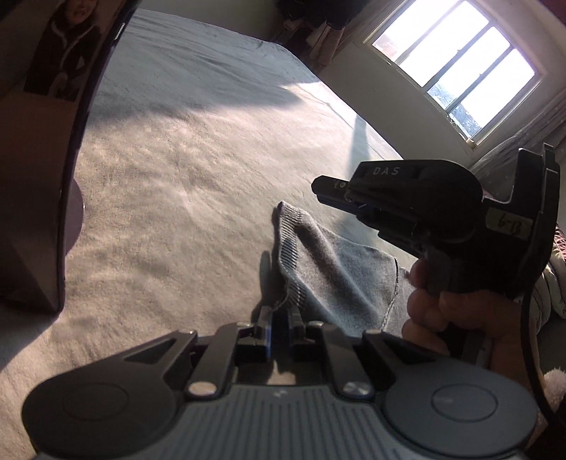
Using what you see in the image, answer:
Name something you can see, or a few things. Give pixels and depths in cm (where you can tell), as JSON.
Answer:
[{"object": "window", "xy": [460, 63]}, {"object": "dark-edged brown panel", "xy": [67, 159], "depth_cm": 6.1}, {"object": "grey knit sweater", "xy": [339, 272], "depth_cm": 23.9}, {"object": "bed", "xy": [184, 184], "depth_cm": 19.3}]

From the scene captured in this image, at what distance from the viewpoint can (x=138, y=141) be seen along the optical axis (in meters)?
0.187

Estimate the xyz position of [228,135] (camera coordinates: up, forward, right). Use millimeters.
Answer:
(128, 277, -57)

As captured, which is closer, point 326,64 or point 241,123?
point 241,123

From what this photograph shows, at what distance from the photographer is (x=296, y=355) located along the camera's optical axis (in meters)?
0.101

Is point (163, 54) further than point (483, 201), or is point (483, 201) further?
point (163, 54)

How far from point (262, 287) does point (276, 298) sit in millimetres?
13

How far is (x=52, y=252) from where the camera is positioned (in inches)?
2.98

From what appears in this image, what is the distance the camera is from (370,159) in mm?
655

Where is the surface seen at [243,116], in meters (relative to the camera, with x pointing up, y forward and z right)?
(0.182, 0.331, -0.049)

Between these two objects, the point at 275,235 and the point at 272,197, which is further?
the point at 272,197

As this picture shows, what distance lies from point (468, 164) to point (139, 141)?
2464 millimetres

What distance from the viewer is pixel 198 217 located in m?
0.183

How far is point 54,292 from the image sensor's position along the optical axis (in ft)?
0.281

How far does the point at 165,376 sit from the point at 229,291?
102 mm

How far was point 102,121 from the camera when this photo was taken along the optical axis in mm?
173

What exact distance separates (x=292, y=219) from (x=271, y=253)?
1.90 inches

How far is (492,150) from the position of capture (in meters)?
1.523
